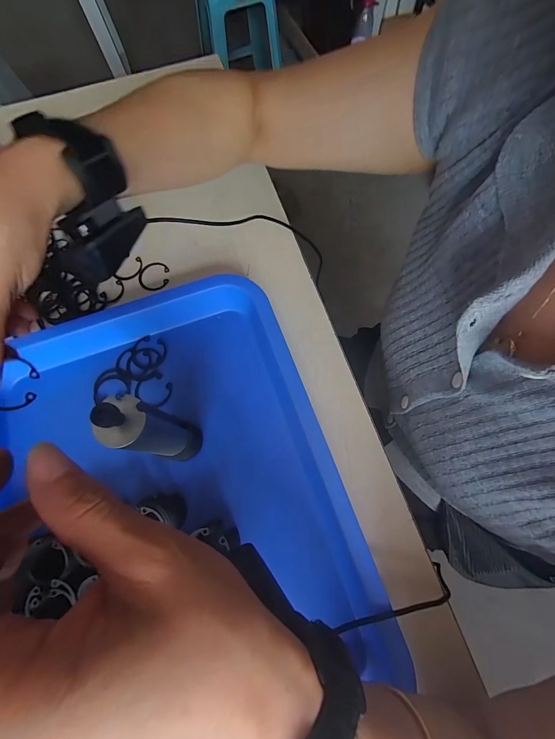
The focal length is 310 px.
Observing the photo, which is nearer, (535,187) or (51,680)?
(51,680)

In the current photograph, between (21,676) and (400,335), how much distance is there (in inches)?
10.90

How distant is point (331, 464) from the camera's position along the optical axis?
0.27 metres

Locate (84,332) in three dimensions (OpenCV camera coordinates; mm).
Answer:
(-188, -36, 299)

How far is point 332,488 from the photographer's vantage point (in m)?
0.26

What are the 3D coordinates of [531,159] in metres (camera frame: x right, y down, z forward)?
(0.132, -0.109, 0.160)

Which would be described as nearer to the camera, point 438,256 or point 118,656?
point 118,656

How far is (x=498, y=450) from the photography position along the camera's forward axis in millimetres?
196

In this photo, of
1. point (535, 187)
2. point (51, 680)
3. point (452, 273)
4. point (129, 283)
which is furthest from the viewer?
point (129, 283)

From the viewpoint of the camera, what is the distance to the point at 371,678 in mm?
218

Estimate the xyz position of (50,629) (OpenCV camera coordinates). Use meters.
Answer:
(-0.060, 0.069, 0.082)

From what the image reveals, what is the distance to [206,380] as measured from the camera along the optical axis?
0.32 metres

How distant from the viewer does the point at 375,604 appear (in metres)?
0.22

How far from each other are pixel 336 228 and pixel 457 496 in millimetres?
1237

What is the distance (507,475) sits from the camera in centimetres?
19.0

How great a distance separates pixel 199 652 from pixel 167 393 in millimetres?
242

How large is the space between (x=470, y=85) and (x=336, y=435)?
260 millimetres

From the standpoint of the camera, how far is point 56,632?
0.08m

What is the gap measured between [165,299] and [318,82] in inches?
8.69

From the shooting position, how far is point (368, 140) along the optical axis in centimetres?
25.1

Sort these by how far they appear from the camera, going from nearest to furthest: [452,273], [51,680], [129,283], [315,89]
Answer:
[51,680]
[452,273]
[315,89]
[129,283]

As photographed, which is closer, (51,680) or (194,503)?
(51,680)

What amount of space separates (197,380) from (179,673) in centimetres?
24.7
